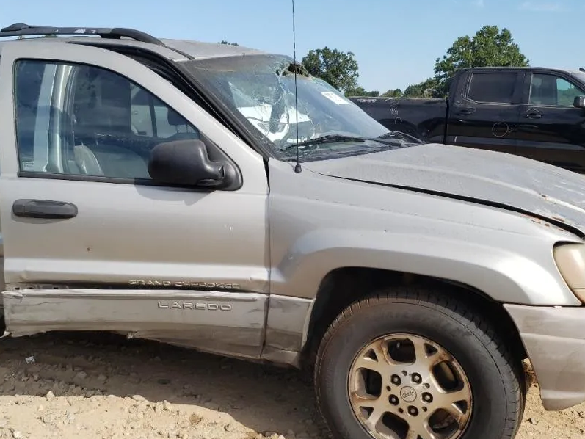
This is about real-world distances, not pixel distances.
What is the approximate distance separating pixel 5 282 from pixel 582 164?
8.91 m

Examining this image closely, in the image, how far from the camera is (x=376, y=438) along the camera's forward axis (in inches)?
124

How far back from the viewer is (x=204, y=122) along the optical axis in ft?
11.2

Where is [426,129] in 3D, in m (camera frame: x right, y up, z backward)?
(1.98, 1.33, -11.32)

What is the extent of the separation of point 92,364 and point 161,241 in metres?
1.38

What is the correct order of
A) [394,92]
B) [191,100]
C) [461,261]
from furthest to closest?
[394,92] → [191,100] → [461,261]

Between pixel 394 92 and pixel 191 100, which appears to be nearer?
pixel 191 100

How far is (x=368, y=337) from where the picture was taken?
310 cm

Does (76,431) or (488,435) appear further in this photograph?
(76,431)

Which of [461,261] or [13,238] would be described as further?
[13,238]

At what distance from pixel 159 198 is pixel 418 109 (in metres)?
8.53

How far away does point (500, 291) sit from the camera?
9.47 ft

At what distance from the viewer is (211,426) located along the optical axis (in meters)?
3.66

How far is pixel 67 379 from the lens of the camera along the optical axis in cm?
418

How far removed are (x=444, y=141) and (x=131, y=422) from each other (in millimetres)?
8463

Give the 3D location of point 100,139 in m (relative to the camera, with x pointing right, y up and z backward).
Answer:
(-0.93, 0.39, -3.59)

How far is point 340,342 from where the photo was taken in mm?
3148

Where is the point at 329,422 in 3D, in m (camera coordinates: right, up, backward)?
(0.16, -0.89, -3.24)

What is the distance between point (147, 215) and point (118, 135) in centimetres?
46

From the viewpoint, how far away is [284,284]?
3.26 meters

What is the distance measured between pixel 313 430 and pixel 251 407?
0.40 metres

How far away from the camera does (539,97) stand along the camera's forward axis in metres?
10.9

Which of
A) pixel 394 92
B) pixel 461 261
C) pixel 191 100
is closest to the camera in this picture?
pixel 461 261
